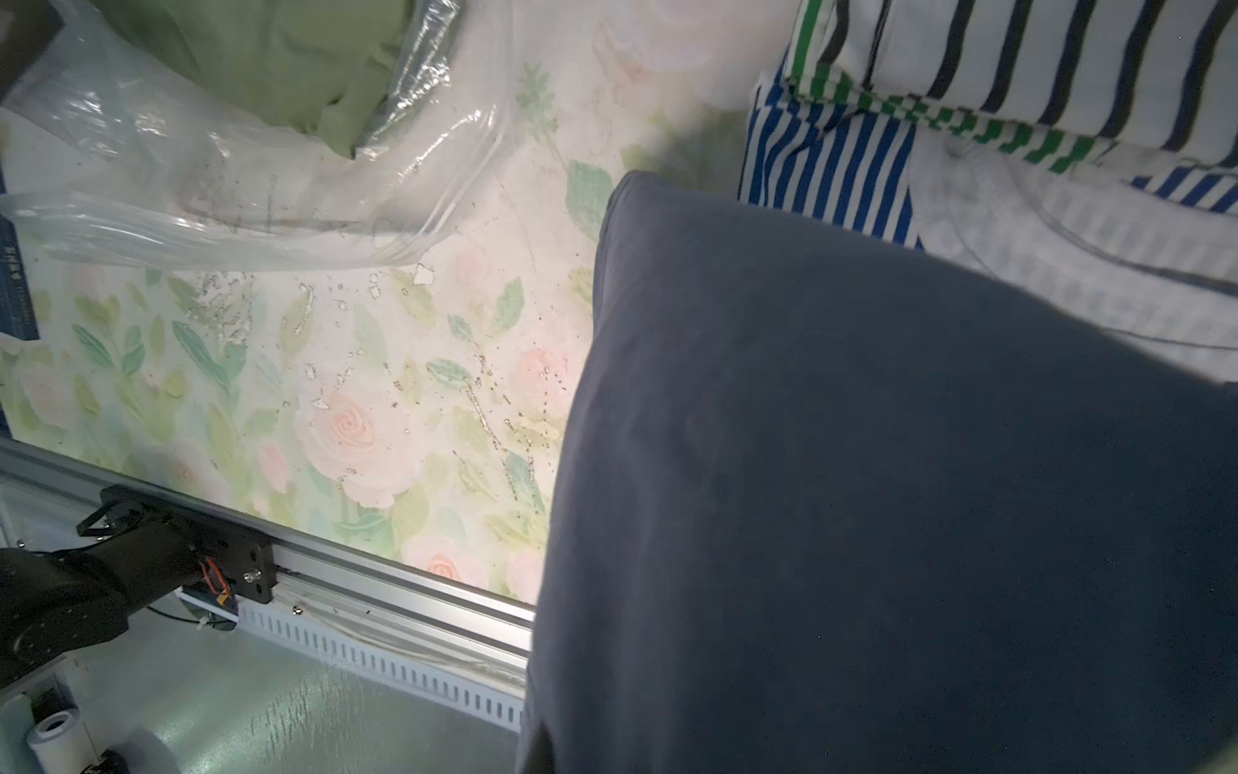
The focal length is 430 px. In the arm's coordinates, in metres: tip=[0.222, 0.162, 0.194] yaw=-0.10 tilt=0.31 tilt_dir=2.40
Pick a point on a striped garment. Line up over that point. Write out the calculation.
Striped garment: pixel (1051, 79)
Going straight down, the gripper lands at: (700, 400)
Gap right in the image ≈ 0.113 m
Gap up in the image ≈ 0.131 m
Image right, in the arm's axes = (cos(yaw), sin(yaw)) = (cos(-0.10), sin(-0.10)) = (0.995, -0.100)
Image up, in the arm's axes = (-sin(yaw), cos(yaw)) = (0.100, 0.995)
Move = gap right * image right + gap up * image up = 0.113 * (0.995, -0.100) + 0.131 * (0.100, 0.995) = (0.126, 0.119) m
New position = tip + move = (0.222, 0.162) + (0.126, 0.119) = (0.348, 0.281) m
Distance to move = sqrt(0.126^2 + 0.119^2) = 0.173 m
Already lined up (within 0.02 m)? 0.173 >= 0.02, so no
